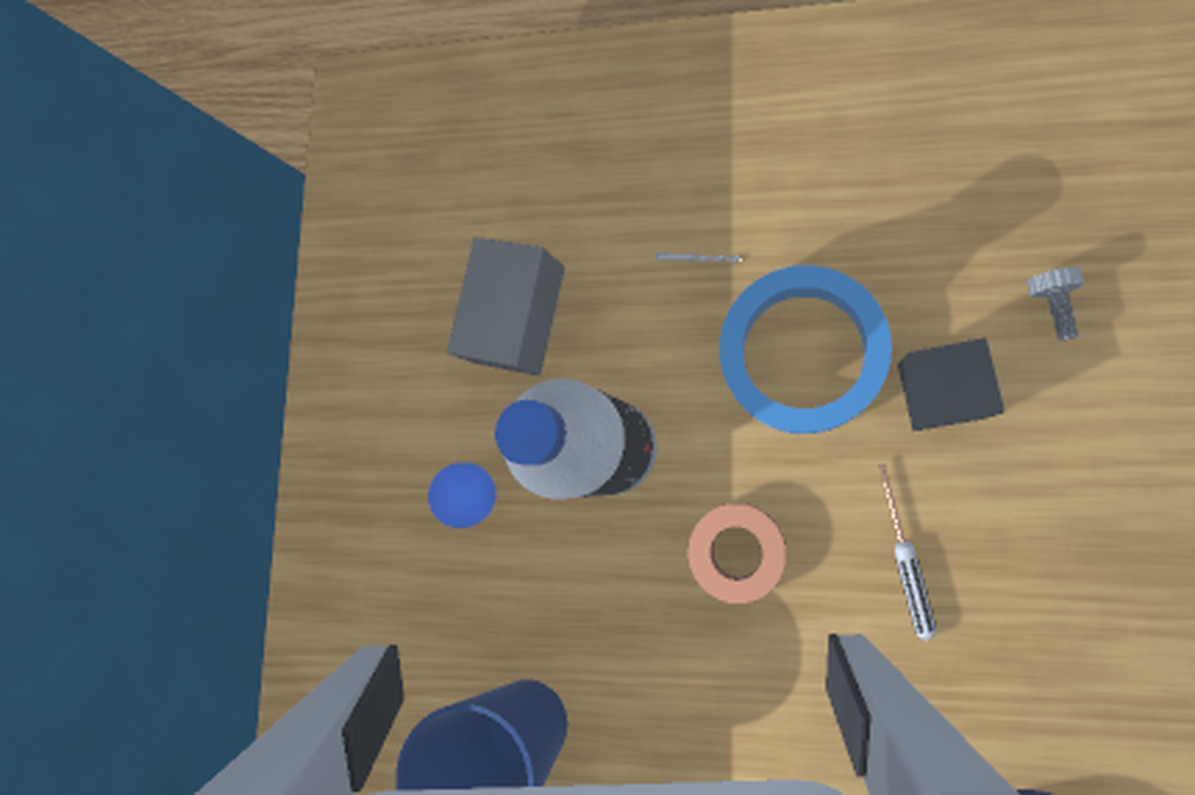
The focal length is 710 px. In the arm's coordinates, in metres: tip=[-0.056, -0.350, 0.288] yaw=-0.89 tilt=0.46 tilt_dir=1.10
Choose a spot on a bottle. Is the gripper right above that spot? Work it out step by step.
Bottle: at (576, 440)
Going straight down, the gripper lands at: (725, 551)
Gap right in the image ≈ -0.058 m
Gap up in the image ≈ 0.065 m
Image right, in the arm's axes = (cos(yaw), sin(yaw)) = (cos(-0.89), sin(-0.89)) = (0.629, -0.777)
Image up, in the arm's axes = (-sin(yaw), cos(yaw)) = (0.777, 0.629)
Move = gap right × image right + gap up × image up = -0.058 × (0.629, -0.777) + 0.065 × (0.777, 0.629) = (0.014, 0.086) m
New position = tip + move = (-0.056, -0.350) + (0.014, 0.086) = (-0.042, -0.264) m
Distance to move = √(0.014² + 0.086²) = 0.087 m
Lined up (within 0.02 m)? 0.087 ≥ 0.02, so no
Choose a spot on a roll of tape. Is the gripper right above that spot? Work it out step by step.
Roll of tape: at (715, 574)
Going straight down, the gripper lands at: (725, 551)
Gap right in the image ≈ -0.005 m
Gap up in the image ≈ -0.011 m
Image right, in the arm's axes = (cos(yaw), sin(yaw)) = (cos(-0.89), sin(-0.89)) = (0.629, -0.777)
Image up, in the arm's axes = (-sin(yaw), cos(yaw)) = (0.777, 0.629)
Move = gap right × image right + gap up × image up = -0.005 × (0.629, -0.777) + (-0.011) × (0.777, 0.629) = (-0.012, -0.003) m
New position = tip + move = (-0.056, -0.350) + (-0.012, -0.003) = (-0.068, -0.353) m
Distance to move = √((-0.012)² + (-0.003)²) = 0.012 m
Lined up (within 0.02 m)? 0.012 < 0.02, so yes
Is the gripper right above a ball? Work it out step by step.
Ball: at (462, 496)
Going straight down, the gripper lands at: (725, 551)
Gap right in the image ≈ -0.160 m
Gap up in the image ≈ 0.038 m
Image right, in the arm's axes = (cos(yaw), sin(yaw)) = (cos(-0.89), sin(-0.89)) = (0.629, -0.777)
Image up, in the arm's axes = (-sin(yaw), cos(yaw)) = (0.777, 0.629)
Move = gap right × image right + gap up × image up = -0.160 × (0.629, -0.777) + 0.038 × (0.777, 0.629) = (-0.071, 0.148) m
New position = tip + move = (-0.056, -0.350) + (-0.071, 0.148) = (-0.127, -0.202) m
Distance to move = √((-0.071)² + 0.148²) = 0.164 m
Lined up (within 0.02 m)? 0.164 ≥ 0.02, so no
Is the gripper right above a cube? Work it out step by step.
Cube: at (951, 384)
Going straight down, the gripper lands at: (725, 551)
Gap right in the image ≈ 0.134 m
Gap up in the image ≈ 0.096 m
Image right, in the arm's axes = (cos(yaw), sin(yaw)) = (cos(-0.89), sin(-0.89)) = (0.629, -0.777)
Image up, in the arm's axes = (-sin(yaw), cos(yaw)) = (0.777, 0.629)
Move = gap right × image right + gap up × image up = 0.134 × (0.629, -0.777) + 0.096 × (0.777, 0.629) = (0.159, -0.044) m
New position = tip + move = (-0.056, -0.350) + (0.159, -0.044) = (0.103, -0.394) m
Distance to move = √(0.159² + (-0.044)²) = 0.165 m
Lined up (within 0.02 m)? 0.165 ≥ 0.02, so no
